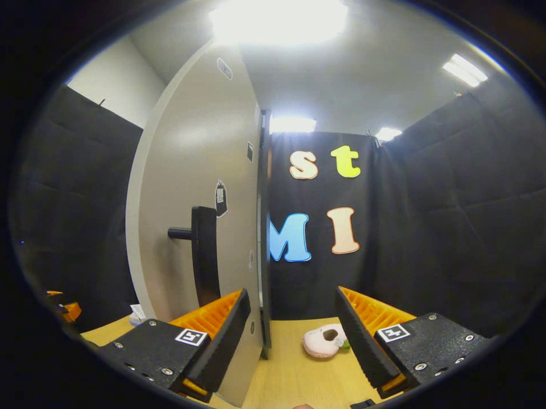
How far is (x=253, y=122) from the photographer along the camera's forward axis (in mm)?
403

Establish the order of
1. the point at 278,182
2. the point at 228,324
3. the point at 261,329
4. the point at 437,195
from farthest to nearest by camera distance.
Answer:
the point at 278,182, the point at 437,195, the point at 261,329, the point at 228,324

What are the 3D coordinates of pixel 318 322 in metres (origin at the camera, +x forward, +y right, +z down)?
(0.717, 0.215, 0.683)

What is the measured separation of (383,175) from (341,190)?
1.025 ft

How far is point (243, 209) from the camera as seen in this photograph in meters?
0.341

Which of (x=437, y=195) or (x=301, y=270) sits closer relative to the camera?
(x=437, y=195)

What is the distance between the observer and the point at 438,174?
1.959ft

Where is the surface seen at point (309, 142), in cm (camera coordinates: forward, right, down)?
(119.5, 24.8, -50.2)

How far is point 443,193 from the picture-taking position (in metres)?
0.558

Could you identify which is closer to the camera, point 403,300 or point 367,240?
point 403,300

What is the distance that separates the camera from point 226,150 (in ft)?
0.879

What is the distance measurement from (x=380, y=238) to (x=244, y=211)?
87.1 centimetres

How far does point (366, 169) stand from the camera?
42.37 inches

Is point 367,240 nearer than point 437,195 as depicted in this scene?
No

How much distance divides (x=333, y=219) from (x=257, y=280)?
0.709 meters

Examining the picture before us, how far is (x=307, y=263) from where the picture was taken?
91.1 centimetres

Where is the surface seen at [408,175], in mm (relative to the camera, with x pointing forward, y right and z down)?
(793, 752, -191)

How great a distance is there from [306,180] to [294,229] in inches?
13.69

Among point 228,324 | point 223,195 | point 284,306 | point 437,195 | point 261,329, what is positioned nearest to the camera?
point 228,324

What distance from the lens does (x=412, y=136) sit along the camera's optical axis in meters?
0.786

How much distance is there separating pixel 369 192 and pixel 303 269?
0.662 metres

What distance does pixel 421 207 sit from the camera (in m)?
0.681

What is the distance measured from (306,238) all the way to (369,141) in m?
0.956
